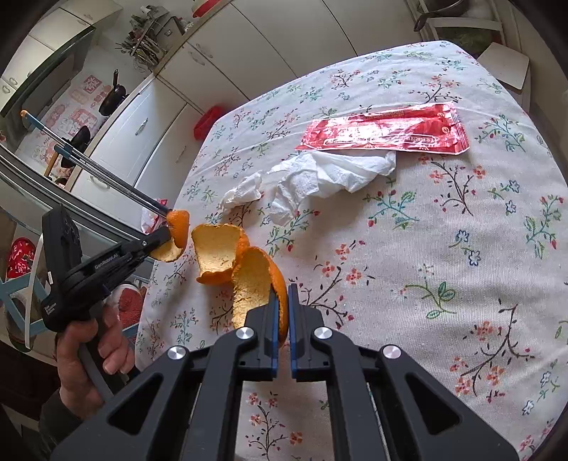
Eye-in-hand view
Question: What depth would a depth sensor at the camera report for the spot at pixel [391, 124]? No need to be exact.
Answer: Approx. 156 mm

Question: Tell me if the spot at pixel [268, 392] is nearer to the camera than 60 mm.
Answer: Nope

Question: The spot at pixel [416, 339]: less than 200 mm from camera?
Answer: Yep

Question: Is the flat red wrapper at [383, 133] nearer to the point the photo was taken from than the flowered tablecloth at [426, 248]?
Answer: Nope

Question: i need the depth for the spot at pixel [170, 81]
No need to be exact.
Answer: Approx. 1044 mm

Question: Distance between the spot at pixel [373, 246] and the spot at pixel [170, 81] please
No need to be exact.
Answer: Approx. 1623 mm

Question: Depth estimate for the spot at pixel [278, 325], please. No need to be exact.
Answer: Approx. 90 mm

